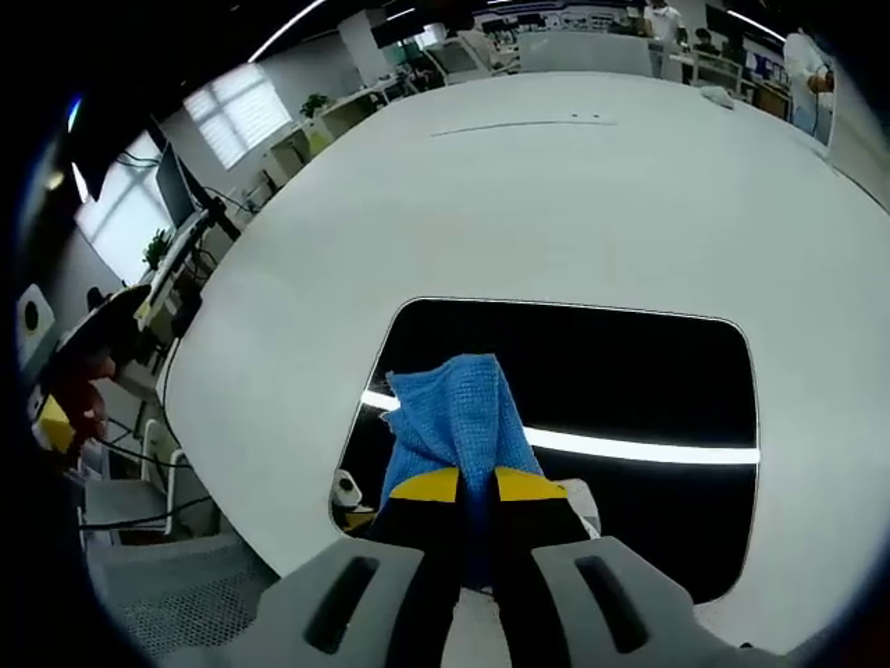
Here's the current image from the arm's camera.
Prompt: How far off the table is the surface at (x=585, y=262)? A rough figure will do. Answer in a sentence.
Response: Its height is 0cm.

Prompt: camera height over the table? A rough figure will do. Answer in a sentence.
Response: It's 14cm up.

